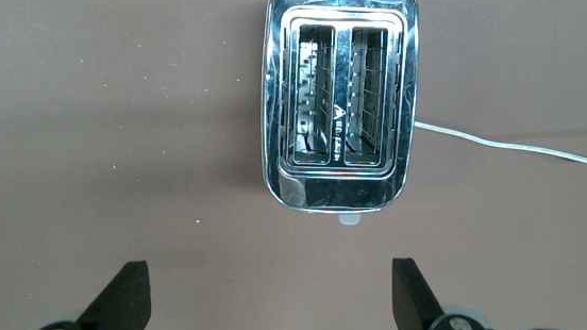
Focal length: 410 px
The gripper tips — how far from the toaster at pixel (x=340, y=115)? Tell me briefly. The toaster at pixel (x=340, y=115) lies roughly 266 mm from the fingertips.
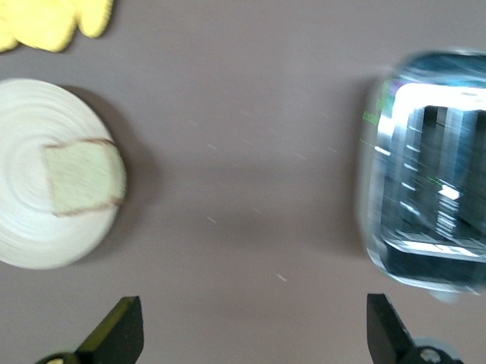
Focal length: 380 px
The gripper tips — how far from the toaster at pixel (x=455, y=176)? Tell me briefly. The toaster at pixel (x=455, y=176) lies roughly 298 mm from the fingertips.
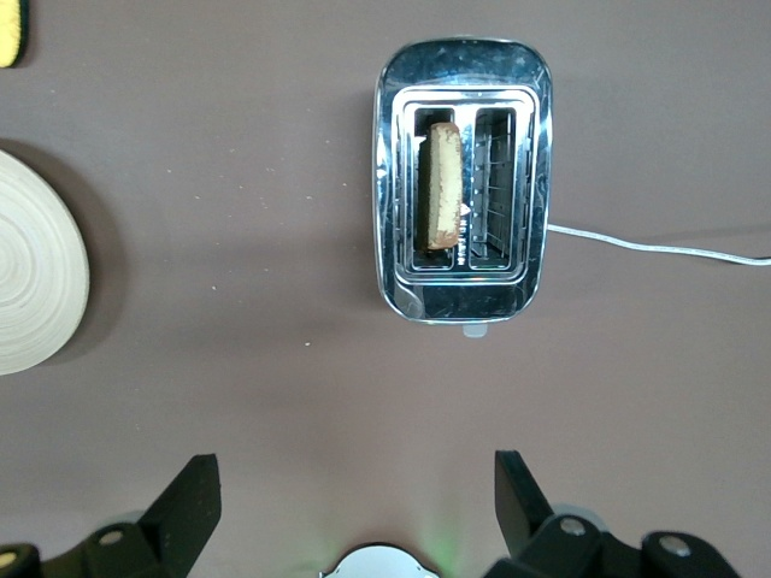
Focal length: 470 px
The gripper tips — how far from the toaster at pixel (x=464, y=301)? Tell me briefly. The toaster at pixel (x=464, y=301) lies roughly 282 mm from the fingertips.
